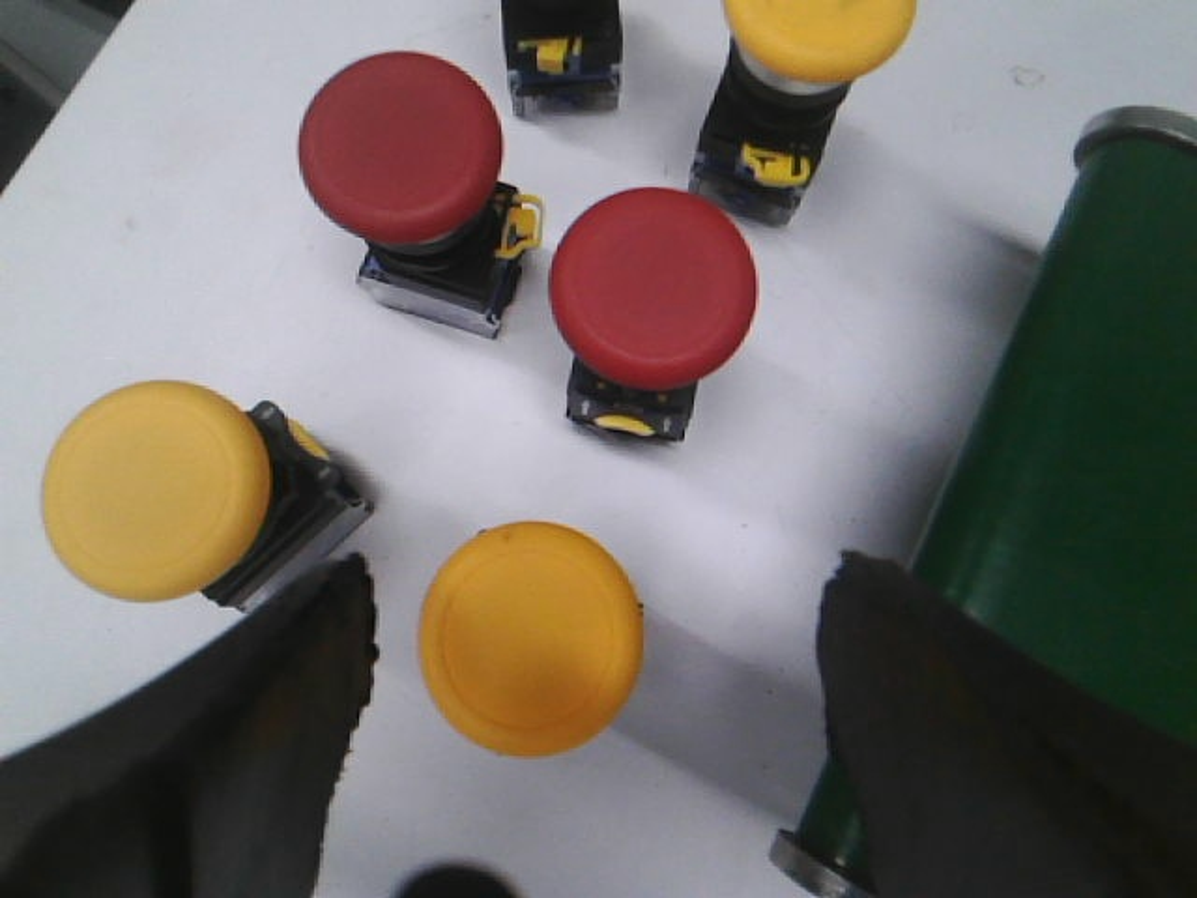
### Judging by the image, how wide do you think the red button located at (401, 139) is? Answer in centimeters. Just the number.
3.7

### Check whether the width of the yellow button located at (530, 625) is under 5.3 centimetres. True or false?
true

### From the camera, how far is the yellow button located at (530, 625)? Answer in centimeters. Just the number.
15.4

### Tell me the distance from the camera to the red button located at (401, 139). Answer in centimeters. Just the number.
17.1

